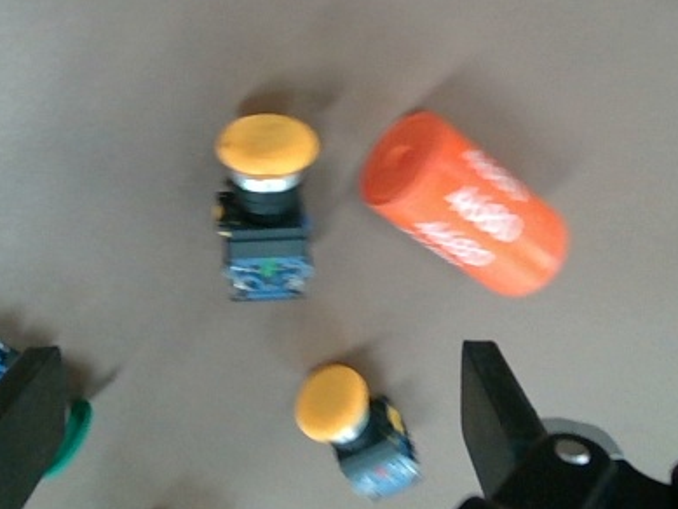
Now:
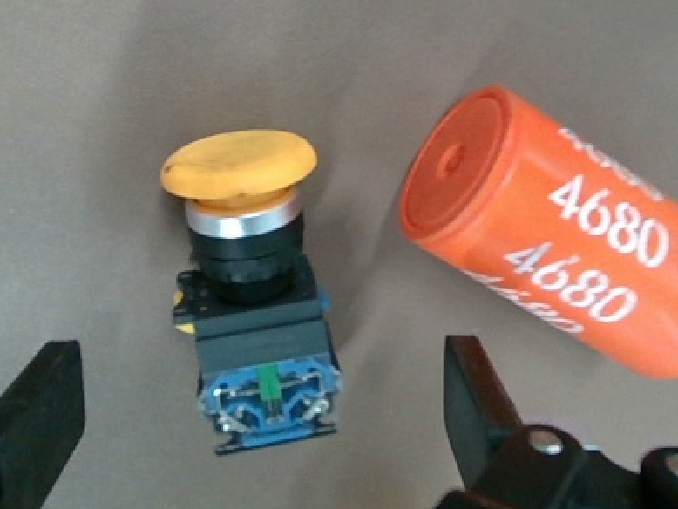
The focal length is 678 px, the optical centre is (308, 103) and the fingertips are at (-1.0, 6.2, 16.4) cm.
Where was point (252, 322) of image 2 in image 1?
[262, 235]
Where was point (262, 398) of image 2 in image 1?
[262, 274]
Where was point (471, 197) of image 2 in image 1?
[405, 186]
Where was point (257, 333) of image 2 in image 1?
[264, 242]
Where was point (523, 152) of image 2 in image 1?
[442, 169]
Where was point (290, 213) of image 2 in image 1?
[295, 179]
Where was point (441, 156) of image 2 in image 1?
[392, 149]
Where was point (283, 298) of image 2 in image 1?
[283, 224]
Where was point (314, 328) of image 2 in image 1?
[300, 243]
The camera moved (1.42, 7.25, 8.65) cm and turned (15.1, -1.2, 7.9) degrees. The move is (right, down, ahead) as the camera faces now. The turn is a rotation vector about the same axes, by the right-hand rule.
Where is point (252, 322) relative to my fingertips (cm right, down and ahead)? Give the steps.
Same point in image 1: (262, 235)
Lens distortion: small
With the camera's turn undone = (262, 235) rotated by (-15.1, 1.2, -7.9) degrees = (306, 439)
Disparity in y = 439 - 322 = 117 px
Pixels from centre = 439 - 103 = 336 px
Depth = (focal length · move down - pixels from centre · move ahead) / disparity = (678 · 7.25 - 336 · 8.65) / 117 = (4915.5 - 2906.4) / 117 = 2009.1 / 117 = 17.2 cm
Right of the camera = (x - centre x) · depth / focal length = (252 - 308) · 17.2 / 678 = -1.4 cm
Down from the camera = (y - centre y) · depth / focal length = (322 - 103) · 17.2 / 678 = 5.6 cm
From the fingertips = (right, down, depth) - fingertips = (-1.4, 5.6, 17.2) - (-1.0, 6.2, 16.4) = (-0.4, -0.6, 0.8) cm
Between the fingers? maybe
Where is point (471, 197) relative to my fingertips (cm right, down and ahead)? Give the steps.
Same point in image 1: (405, 186)
Lens distortion: small
With the camera's turn undone = (405, 186) rotated by (-15.1, 1.2, -7.9) degrees = (451, 361)
Disparity in y = 361 - 197 = 164 px
Pixels from centre = 361 - 103 = 258 px
Depth = (focal length · move down - pixels from centre · move ahead) / disparity = (678 · 7.25 - 258 · 8.65) / 164 = (4915.5 - 2231.7) / 164 = 2683.8 / 164 = 16.4 cm
Right of the camera = (x - centre x) · depth / focal length = (471 - 308) · 16.4 / 678 = 3.9 cm
Down from the camera = (y - centre y) · depth / focal length = (197 - 103) · 16.4 / 678 = 2.3 cm
From the fingertips = (right, down, depth) - fingertips = (3.9, 2.3, 16.4) - (-1.0, 6.2, 16.4) = (4.9, -3.9, 0.0) cm
Between the fingers? no
